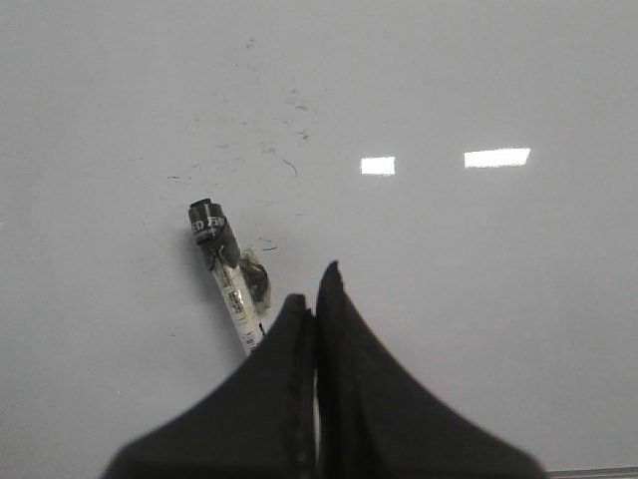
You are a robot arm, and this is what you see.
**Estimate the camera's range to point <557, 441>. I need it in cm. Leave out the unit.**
30.8

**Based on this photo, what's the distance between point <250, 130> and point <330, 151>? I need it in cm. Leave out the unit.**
5.2

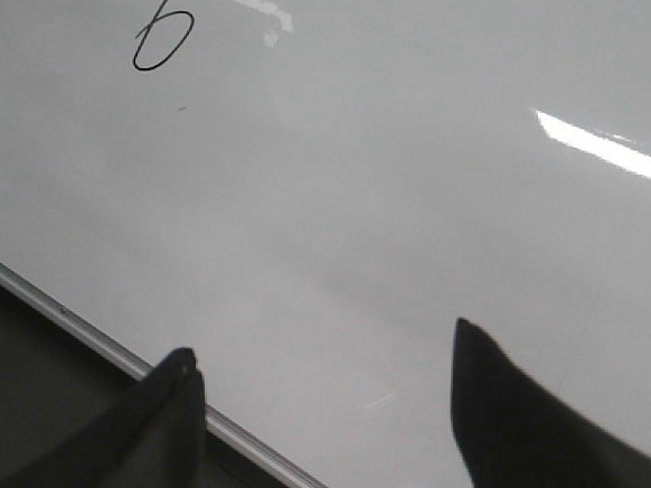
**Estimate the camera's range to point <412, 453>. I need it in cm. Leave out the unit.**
37.8

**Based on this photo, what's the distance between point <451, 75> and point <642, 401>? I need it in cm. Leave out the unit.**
21.5

